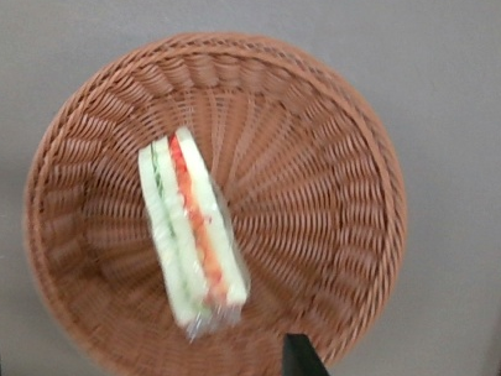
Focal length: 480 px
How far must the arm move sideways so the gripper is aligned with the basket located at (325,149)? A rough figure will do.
Something like 5 inches to the right.
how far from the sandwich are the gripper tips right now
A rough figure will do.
roughly 7 inches
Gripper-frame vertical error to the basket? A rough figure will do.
The basket is 2 inches up.
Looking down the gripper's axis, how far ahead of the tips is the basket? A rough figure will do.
About 10 inches.
